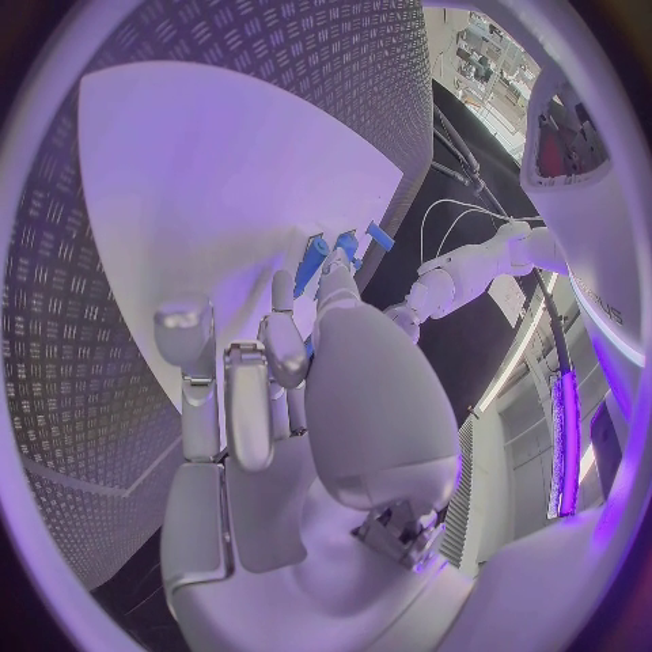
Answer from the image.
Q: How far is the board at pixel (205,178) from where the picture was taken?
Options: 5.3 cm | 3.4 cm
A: 5.3 cm
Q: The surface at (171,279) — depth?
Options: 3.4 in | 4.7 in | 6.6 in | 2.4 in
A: 2.4 in
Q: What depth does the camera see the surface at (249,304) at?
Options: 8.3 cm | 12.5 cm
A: 12.5 cm
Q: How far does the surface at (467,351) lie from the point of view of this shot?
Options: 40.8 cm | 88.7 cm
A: 88.7 cm
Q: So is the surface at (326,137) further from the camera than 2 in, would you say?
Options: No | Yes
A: Yes
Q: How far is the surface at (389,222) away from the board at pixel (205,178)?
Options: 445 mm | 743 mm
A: 445 mm
